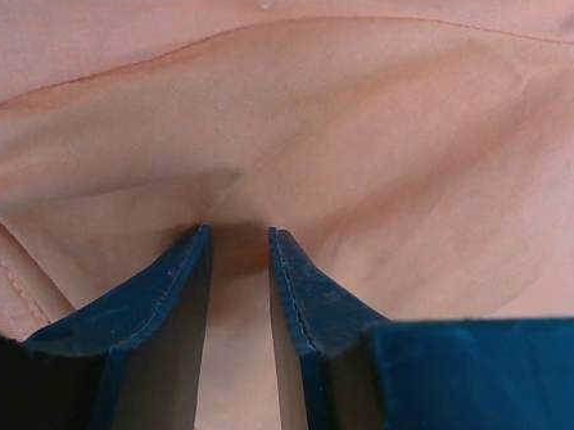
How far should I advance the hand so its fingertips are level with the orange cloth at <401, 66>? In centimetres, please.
3.4 cm.
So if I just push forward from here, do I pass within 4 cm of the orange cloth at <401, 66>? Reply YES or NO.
NO.
